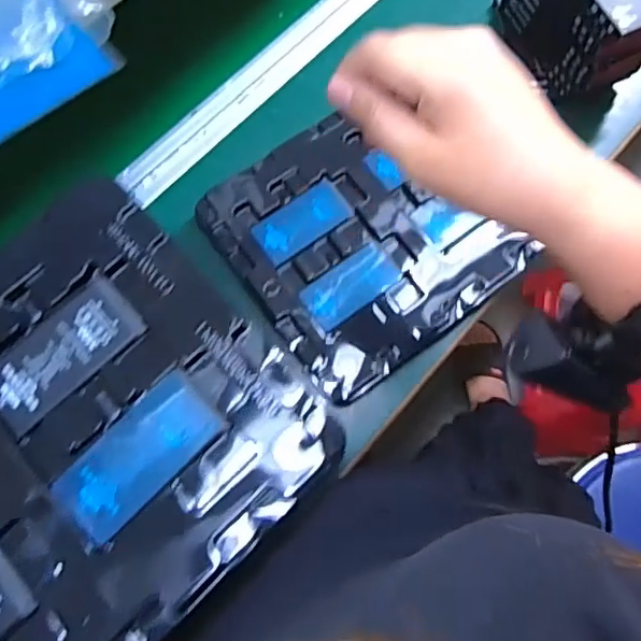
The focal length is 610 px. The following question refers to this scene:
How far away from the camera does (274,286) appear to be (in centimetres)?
52.3

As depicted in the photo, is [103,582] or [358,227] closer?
[103,582]

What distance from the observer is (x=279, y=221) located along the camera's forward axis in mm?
541

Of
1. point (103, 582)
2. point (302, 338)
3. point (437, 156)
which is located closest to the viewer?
point (437, 156)

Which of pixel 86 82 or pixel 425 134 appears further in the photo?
pixel 86 82

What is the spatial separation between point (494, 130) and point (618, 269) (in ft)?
0.271

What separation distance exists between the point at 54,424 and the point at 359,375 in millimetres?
240

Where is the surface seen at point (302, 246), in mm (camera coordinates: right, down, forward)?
(-14, -69, 536)

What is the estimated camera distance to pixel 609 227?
0.816ft

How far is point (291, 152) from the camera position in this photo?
0.560 metres

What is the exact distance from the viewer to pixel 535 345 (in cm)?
29.1

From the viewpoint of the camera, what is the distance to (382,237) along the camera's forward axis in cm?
53.7

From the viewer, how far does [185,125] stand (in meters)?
0.606

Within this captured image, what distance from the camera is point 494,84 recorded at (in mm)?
239

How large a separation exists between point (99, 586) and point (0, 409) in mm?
106

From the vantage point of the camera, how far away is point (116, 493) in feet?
1.114

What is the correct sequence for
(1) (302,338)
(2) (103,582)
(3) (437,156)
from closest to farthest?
(3) (437,156)
(2) (103,582)
(1) (302,338)

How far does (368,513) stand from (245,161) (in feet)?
1.060

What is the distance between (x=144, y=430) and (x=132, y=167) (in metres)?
0.334

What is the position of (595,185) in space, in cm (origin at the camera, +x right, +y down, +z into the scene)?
(11.7, -5.9, 24.7)

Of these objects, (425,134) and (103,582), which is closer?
(425,134)

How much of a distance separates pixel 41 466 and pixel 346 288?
270 millimetres

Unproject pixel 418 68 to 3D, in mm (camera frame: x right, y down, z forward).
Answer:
(41, -104, 236)
